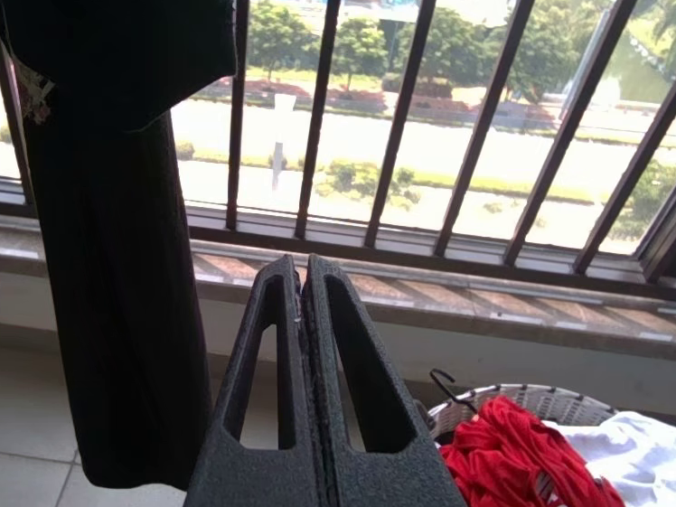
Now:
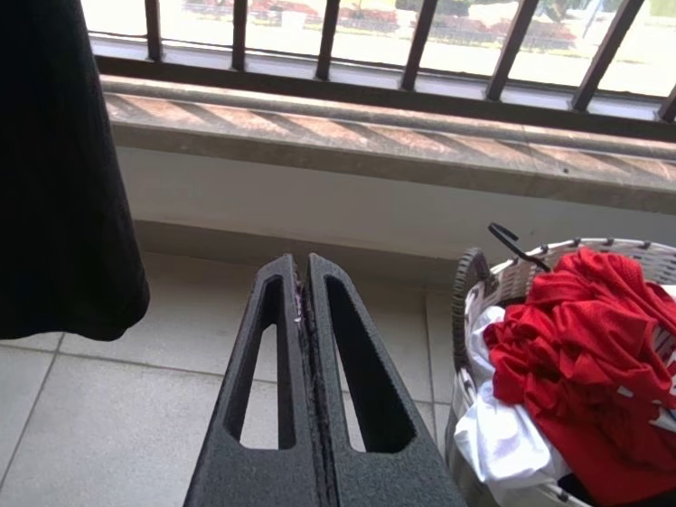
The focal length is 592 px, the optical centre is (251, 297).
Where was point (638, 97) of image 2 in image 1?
[558, 249]
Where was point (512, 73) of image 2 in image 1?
[455, 229]
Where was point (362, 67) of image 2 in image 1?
[333, 223]
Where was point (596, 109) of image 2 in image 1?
[523, 264]
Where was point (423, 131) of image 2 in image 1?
[383, 276]
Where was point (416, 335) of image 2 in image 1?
hidden
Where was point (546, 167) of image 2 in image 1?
[483, 311]
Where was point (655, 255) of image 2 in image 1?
[561, 397]
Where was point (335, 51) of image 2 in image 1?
[311, 210]
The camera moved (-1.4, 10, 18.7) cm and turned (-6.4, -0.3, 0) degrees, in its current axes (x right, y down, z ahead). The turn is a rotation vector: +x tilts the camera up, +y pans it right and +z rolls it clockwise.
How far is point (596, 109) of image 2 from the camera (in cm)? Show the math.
Match in image 1: (523, 264)
Lens distortion: small
Corrected for the turn = (523, 264) rotated by (6.4, 0.3, 0) degrees = (530, 197)
Disparity in y = 197 − 109 = 88 px
Pixels from centre = 197 − 297 = -100 px
Depth = (focal length × move down − pixels from centre × move ahead) / disparity = (592 × 10 − (-100) × 18.7) / 88 = (5920 − (-1870)) / 88 = 7790 / 88 = 88.5 cm
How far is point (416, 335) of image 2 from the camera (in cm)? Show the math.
Match in image 1: hidden, so can't triangulate
Depth ≈ 104.8 cm
